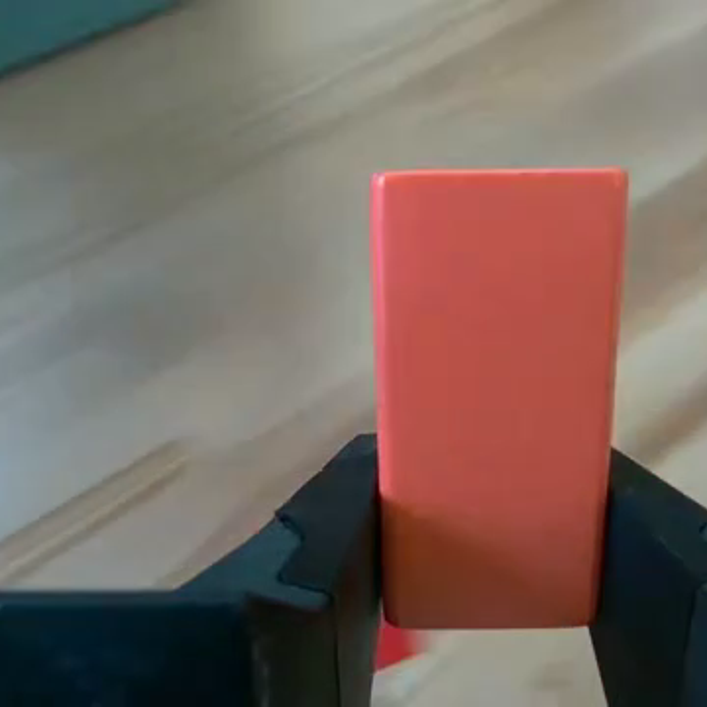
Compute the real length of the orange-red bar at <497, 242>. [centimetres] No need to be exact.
~6 cm
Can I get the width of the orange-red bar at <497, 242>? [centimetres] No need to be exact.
~3 cm
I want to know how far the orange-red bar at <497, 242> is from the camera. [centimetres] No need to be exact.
~8 cm
